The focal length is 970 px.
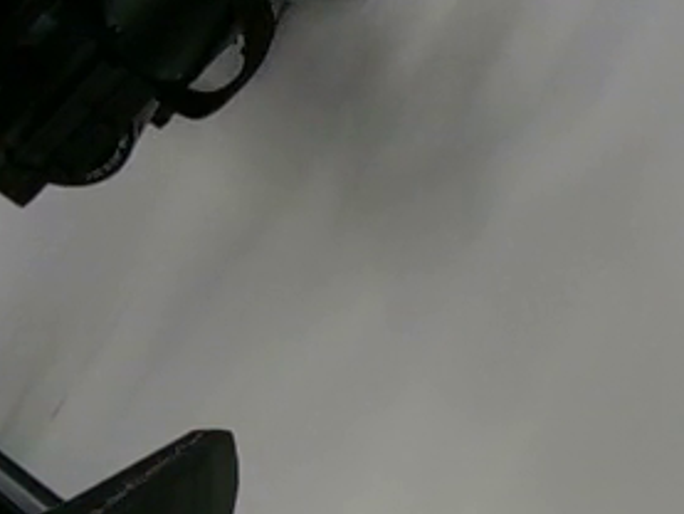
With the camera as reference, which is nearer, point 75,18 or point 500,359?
point 75,18

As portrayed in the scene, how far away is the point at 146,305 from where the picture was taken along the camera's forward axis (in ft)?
2.08

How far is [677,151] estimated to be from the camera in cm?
46.3

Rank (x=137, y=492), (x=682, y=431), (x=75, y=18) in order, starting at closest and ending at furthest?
(x=137, y=492) < (x=75, y=18) < (x=682, y=431)

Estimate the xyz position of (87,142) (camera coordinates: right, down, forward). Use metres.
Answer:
(-0.090, -0.041, 0.374)

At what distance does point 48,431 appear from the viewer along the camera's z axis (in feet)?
2.08

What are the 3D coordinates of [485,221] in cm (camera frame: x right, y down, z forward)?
(7.7, -1.9, 51.2)

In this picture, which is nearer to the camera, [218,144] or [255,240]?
[255,240]

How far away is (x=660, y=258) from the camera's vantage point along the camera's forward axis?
44.1 centimetres

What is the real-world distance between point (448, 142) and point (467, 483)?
0.20m

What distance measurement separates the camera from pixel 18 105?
36.2 cm

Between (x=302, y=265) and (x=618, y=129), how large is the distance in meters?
0.20

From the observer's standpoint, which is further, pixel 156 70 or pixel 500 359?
pixel 500 359

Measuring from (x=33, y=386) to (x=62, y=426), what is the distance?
0.05 m

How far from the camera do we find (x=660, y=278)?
0.44 metres

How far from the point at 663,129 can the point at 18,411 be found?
0.44m

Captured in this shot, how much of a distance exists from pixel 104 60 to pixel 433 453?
0.23 m

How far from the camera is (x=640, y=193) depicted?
1.522ft

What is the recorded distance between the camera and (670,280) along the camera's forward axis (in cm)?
43.3

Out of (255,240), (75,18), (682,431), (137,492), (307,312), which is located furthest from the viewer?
(255,240)

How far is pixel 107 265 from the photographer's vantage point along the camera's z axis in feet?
2.22

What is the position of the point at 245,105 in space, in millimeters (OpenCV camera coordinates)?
(-62, -101, 676)
